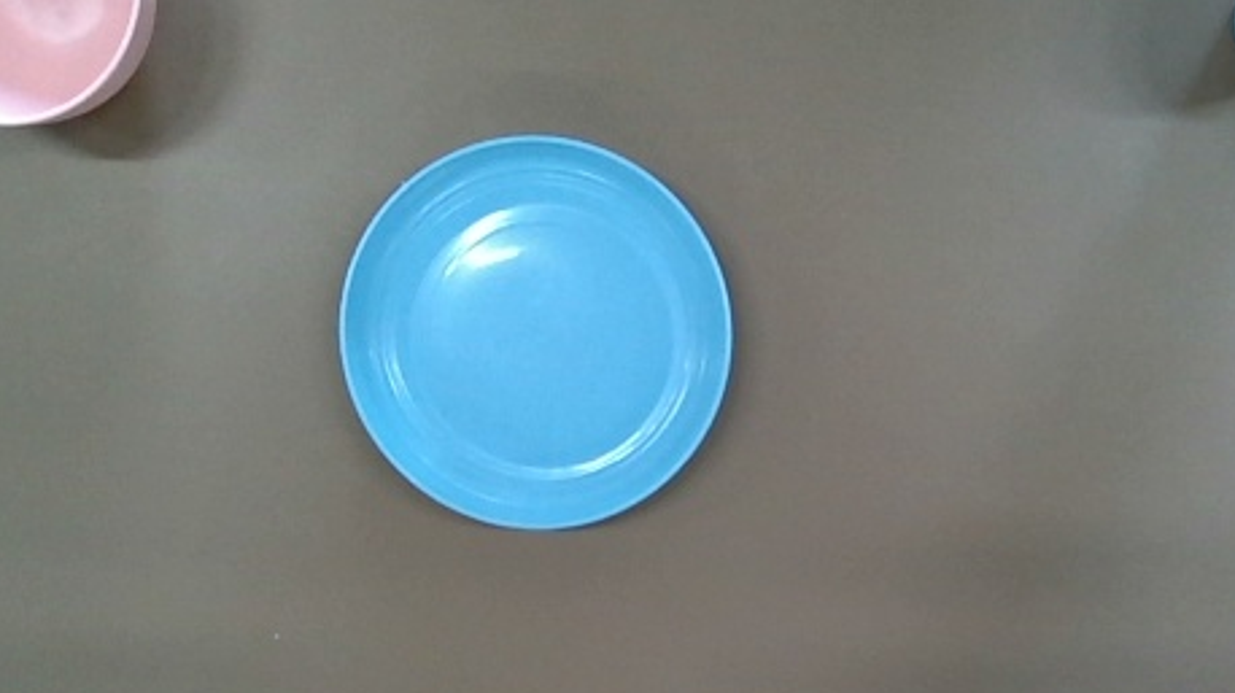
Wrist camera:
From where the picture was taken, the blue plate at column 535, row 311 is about 55 centimeters away.
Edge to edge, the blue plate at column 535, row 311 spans 20 centimeters.
